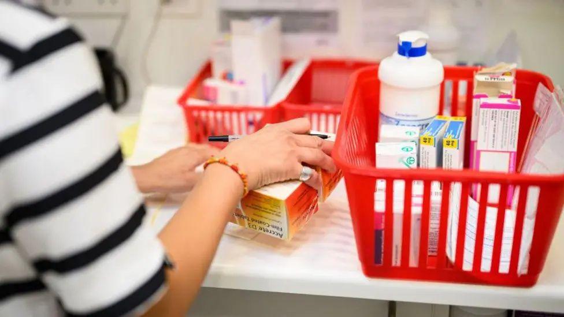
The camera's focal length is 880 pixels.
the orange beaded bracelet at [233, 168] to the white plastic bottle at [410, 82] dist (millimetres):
296
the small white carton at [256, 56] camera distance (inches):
56.4
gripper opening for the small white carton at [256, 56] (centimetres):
7.8
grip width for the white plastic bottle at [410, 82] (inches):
3.4
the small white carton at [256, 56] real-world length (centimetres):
14.3
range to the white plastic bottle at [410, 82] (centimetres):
120.7
